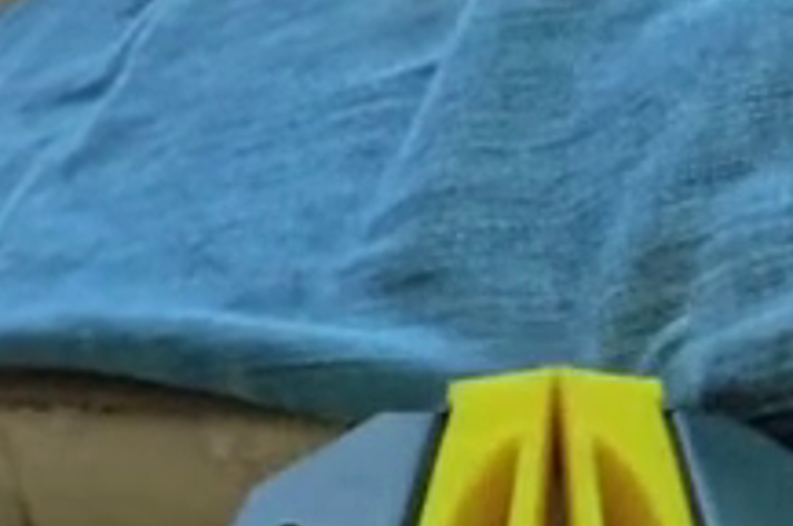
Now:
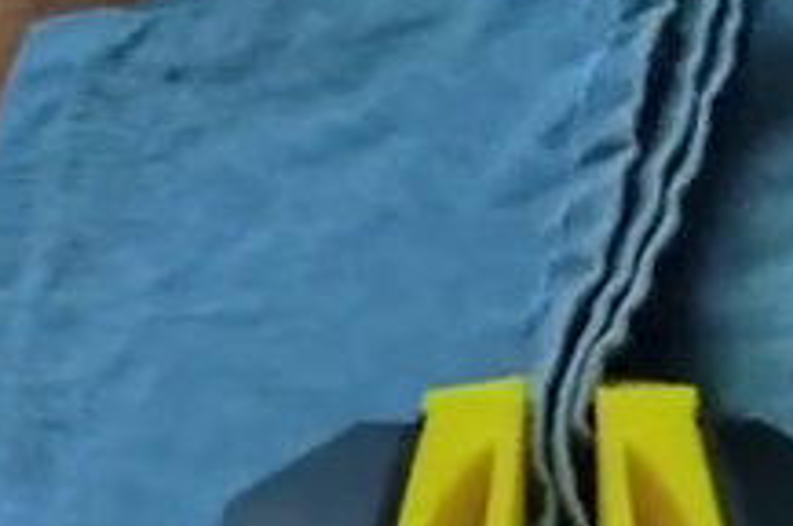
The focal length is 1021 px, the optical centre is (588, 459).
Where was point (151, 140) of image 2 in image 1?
out of view
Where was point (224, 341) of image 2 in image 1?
[178, 29]
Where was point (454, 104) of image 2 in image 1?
out of view
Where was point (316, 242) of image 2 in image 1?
out of view
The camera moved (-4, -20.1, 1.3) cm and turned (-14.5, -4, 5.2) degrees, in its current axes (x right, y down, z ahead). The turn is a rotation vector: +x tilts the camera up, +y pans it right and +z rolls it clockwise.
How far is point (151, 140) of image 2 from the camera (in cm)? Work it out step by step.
Same point in image 1: out of view, so can't triangulate
Depth ≈ 35.8 cm
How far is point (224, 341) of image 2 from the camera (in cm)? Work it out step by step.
Same point in image 1: (178, 29)
Lens distortion: too large to triangulate
Depth ≈ 30.6 cm
